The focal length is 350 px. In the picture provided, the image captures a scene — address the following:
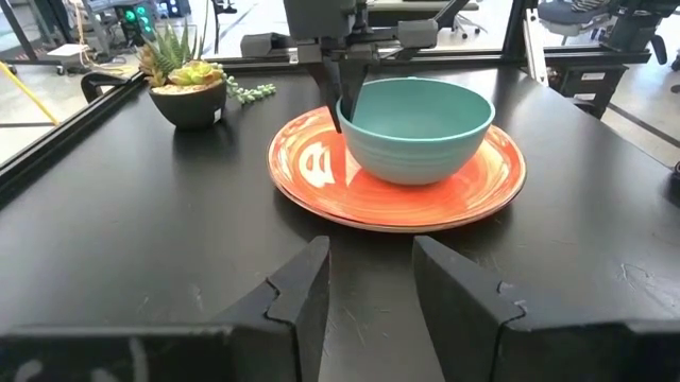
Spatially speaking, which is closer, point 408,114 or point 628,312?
point 628,312

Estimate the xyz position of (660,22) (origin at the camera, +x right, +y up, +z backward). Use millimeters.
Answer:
(618, 335, -665)

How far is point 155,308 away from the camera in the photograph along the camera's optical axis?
0.244 m

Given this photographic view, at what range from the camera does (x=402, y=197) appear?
32.2 centimetres

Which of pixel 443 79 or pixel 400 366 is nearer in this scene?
pixel 400 366

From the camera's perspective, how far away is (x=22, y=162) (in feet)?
1.288

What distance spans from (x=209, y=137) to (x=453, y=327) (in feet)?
1.464

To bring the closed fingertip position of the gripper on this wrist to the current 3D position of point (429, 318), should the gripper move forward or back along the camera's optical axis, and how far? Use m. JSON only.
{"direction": "back", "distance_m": 0.018}

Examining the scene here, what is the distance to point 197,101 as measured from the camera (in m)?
0.449

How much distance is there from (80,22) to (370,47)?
4.645 meters

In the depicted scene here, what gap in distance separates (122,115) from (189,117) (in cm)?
15.6

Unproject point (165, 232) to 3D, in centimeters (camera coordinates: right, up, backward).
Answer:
(-16.0, -3.5, -30.8)

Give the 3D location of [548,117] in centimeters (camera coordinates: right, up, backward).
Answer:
(29.3, 11.0, -48.6)

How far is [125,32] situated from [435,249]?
5029 millimetres

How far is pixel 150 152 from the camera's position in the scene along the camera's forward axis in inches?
16.99

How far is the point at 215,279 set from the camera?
26.3 cm

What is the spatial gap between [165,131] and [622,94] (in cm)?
359.4

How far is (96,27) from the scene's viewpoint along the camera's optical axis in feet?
11.776

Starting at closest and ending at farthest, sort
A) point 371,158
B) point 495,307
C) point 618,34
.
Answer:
point 495,307
point 371,158
point 618,34

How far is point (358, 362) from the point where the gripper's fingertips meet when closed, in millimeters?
129

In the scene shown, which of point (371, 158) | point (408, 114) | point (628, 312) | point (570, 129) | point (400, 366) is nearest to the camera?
point (400, 366)

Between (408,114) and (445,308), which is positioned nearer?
(445,308)

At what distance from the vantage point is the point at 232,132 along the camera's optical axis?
47.0 cm

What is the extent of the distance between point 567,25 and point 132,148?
3705 millimetres

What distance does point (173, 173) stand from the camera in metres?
0.390

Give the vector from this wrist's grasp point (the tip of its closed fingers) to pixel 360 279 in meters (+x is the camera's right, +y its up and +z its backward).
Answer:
(0.003, -0.045, -0.151)

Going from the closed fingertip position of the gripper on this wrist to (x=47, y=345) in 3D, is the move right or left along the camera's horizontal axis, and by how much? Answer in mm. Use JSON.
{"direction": "left", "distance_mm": 41}
